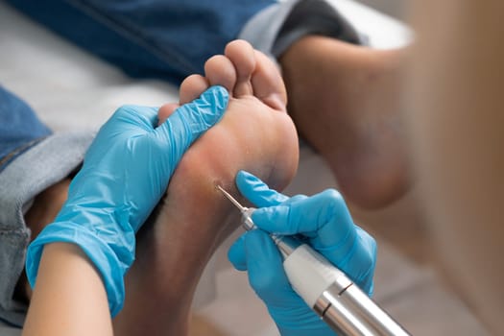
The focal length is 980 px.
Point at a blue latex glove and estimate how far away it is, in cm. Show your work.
Location: (124, 184)
Endpoints: (32, 286), (212, 86)
Size in pixels = √((212 - 32)² + (286 - 86)²) = 269 px
Physical size ≈ 19.0 cm
Distance = focal length · physical size / size in pixels = 980 · 19.0 / 269 = 69.2 cm
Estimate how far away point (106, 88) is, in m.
0.909
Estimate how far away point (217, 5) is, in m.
0.893
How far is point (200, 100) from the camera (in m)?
0.736
